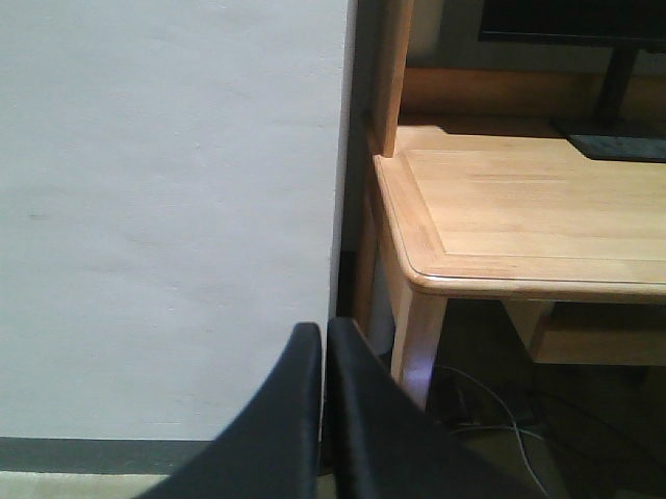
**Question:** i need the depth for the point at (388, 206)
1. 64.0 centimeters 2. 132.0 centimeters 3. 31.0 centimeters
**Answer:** 1. 64.0 centimeters

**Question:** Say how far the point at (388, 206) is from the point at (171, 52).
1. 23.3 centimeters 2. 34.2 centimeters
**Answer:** 2. 34.2 centimeters

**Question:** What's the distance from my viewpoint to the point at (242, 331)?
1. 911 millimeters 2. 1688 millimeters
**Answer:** 1. 911 millimeters

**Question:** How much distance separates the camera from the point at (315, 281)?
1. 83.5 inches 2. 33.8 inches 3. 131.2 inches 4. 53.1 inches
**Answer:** 2. 33.8 inches

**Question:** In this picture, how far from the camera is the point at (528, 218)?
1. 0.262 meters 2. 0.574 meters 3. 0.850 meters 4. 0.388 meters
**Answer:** 2. 0.574 meters

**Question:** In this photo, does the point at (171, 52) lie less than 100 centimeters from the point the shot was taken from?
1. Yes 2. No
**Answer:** 1. Yes

